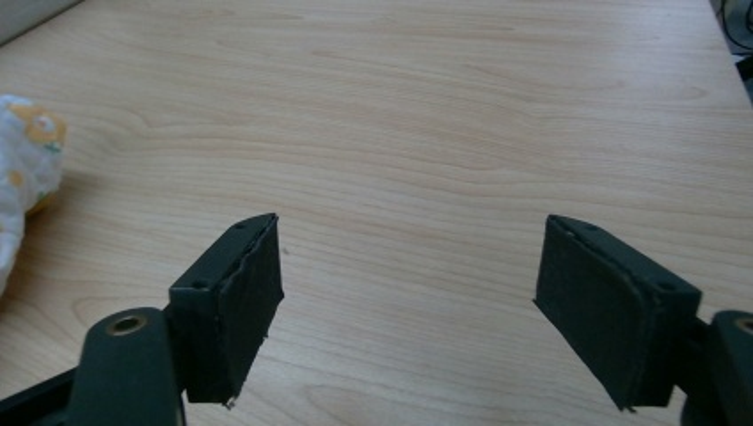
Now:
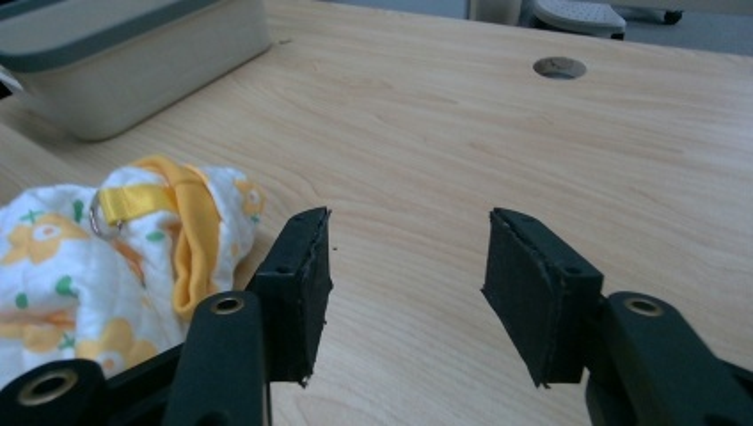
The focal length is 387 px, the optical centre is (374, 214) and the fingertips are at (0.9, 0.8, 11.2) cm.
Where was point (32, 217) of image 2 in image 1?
out of view
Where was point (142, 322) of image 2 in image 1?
out of view
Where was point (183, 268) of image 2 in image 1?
out of view
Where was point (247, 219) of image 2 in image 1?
[38, 147]
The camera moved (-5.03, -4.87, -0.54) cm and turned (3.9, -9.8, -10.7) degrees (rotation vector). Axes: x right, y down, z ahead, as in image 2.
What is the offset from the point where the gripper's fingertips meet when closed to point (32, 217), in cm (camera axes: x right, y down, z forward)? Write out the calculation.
In image 1: out of view, so can't triangulate
Estimated depth ≈ 16.4 cm
Right of the camera ≈ -14.7 cm
Down from the camera ≈ 0.1 cm
Offset = (right, down, depth) − fingertips = (-14.7, 0.1, 16.4) − (0.9, 0.8, 11.2) = (-15.6, -0.7, 5.2) cm
Is that point where the fingertips would close? no
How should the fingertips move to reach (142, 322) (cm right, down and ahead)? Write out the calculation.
In image 1: out of view, so can't triangulate
Estimated depth ≈ 15.5 cm
Right of the camera = (x − centre x) × depth / focal length = (142 − 374) × 15.5 / 387 = -9.3 cm
Down from the camera = (y − centre y) × depth / focal length = (322 − 214) × 15.5 / 387 = 4.3 cm
Offset = (right, down, depth) − fingertips = (-9.3, 4.3, 15.5) − (0.9, 0.8, 11.2) = (-10.2, 3.5, 4.3) cm
Is that point where the fingertips would close? no
